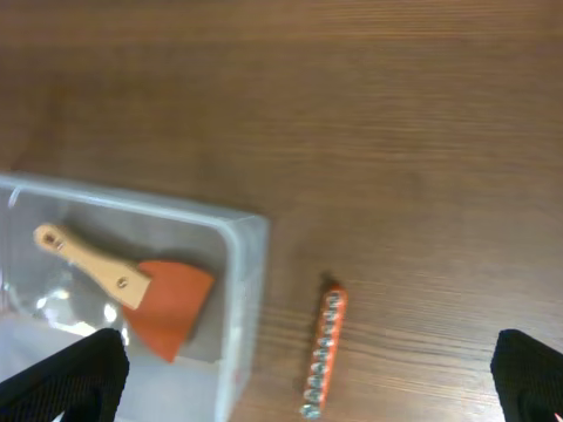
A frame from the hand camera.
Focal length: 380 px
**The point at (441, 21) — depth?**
Relative to the camera, the point at (441, 21) sits at a depth of 28.8 centimeters.

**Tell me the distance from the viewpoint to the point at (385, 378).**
Looking through the camera, the point at (385, 378) is about 33.5 centimeters away.

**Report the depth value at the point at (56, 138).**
The point at (56, 138) lies at roughly 39.7 centimeters from the camera.

